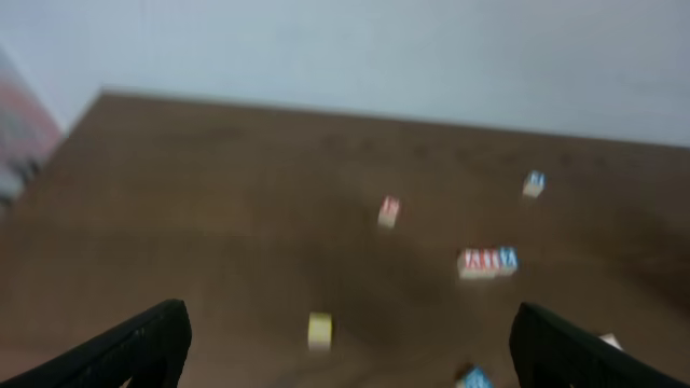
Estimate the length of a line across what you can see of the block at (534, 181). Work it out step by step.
Physical size ~ 5.2 cm
Edges: (530, 196), (538, 172)
Size in pixels = sqrt((538 - 530)**2 + (196 - 172)**2) = 25 px
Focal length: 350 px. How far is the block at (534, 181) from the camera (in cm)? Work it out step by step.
Depth = focal length * physical size / size in pixels = 350 * 5.2 / 25 = 72.8 cm
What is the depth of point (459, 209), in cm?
66.3
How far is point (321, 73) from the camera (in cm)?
78.2
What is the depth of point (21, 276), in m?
0.51
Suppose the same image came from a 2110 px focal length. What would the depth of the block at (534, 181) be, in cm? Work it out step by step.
Depth = focal length * physical size / size in pixels = 2110 * 5.2 / 25 = 438.9 cm
